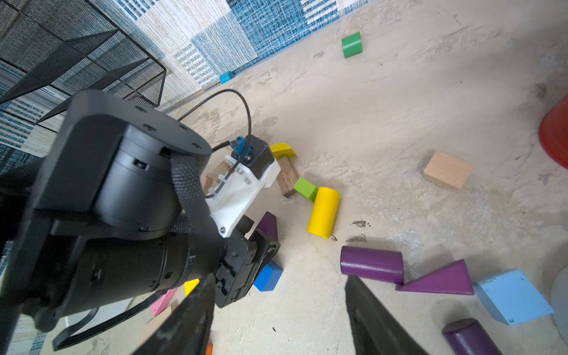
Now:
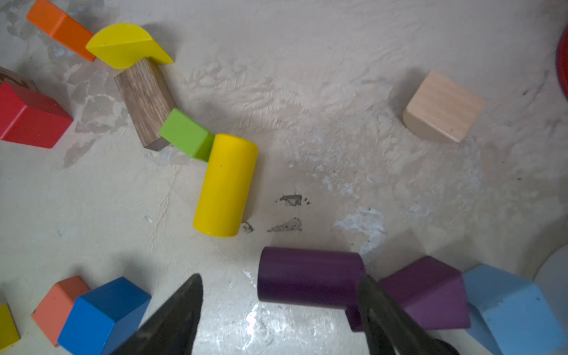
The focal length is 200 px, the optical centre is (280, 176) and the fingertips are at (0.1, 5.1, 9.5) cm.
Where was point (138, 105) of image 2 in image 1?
[281, 176]
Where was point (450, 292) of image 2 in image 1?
[455, 270]
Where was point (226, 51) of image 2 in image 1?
[322, 149]
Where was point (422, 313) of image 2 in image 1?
[435, 283]
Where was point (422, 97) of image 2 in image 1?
[432, 164]
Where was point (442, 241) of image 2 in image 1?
[467, 253]
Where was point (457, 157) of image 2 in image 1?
[470, 199]
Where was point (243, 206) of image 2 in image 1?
[332, 225]
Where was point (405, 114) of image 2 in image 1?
[424, 174]
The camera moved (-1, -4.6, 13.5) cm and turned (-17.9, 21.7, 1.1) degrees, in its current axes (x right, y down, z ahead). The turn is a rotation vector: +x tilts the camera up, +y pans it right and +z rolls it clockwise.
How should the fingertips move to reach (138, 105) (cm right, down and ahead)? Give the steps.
Same point in image 1: (281, 176)
Lens distortion: small
Corrected for the turn = (281, 176) rotated by (17.9, -21.7, -1.1) degrees = (198, 109)
Disparity in x = 198 − 138 = 60 px
Pixels from centre = 198 − 280 = -82 px
Depth = (focal length × move right − pixels from centre × move ahead) / disparity = (200 × (-1) − (-82) × 13.5) / 60 = (-200 − (-1107)) / 60 = 907 / 60 = 15.1 cm
Right of the camera ≈ -10.7 cm
Down from the camera ≈ -5.0 cm
Offset = (right, down, depth) − fingertips = (-10.7, -5.0, 15.1) − (0.1, 5.1, 9.5) = (-10.8, -10.1, 5.6) cm
Between the fingers? no
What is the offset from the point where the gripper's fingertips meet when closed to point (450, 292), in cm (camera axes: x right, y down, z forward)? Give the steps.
Same point in image 1: (455, 270)
Lens distortion: small
Corrected for the turn = (455, 270) rotated by (17.9, -21.7, -1.1) degrees = (344, 189)
Disparity in x = 344 − 450 = -106 px
Pixels from centre = 344 − 280 = 64 px
Depth = (focal length × move right − pixels from centre × move ahead) / disparity = (200 × (-1) − 64 × 13.5) / (-106) = (-200 − 864) / (-106) = -1064 / (-106) = 10.0 cm
Right of the camera ≈ 8.5 cm
Down from the camera ≈ 5.4 cm
Offset = (right, down, depth) − fingertips = (8.5, 5.4, 10.0) − (0.1, 5.1, 9.5) = (8.4, 0.3, 0.5) cm
Between the fingers? no
